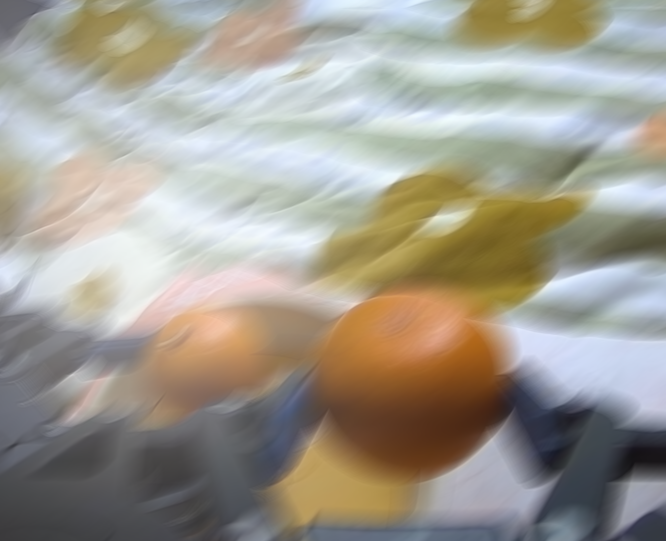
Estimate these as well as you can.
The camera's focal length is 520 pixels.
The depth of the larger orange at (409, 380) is 0.114 meters.
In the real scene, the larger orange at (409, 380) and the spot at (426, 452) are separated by 0.018 meters, point to point.
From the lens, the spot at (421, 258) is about 0.545 meters away.
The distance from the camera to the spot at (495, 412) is 0.118 meters.
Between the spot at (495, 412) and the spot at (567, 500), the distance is 0.057 meters.
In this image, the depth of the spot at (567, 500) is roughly 0.062 meters.
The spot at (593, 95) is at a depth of 0.654 meters.
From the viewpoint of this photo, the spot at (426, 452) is 0.114 meters away.
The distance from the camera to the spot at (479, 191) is 0.601 meters.
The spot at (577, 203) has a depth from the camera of 0.526 meters.
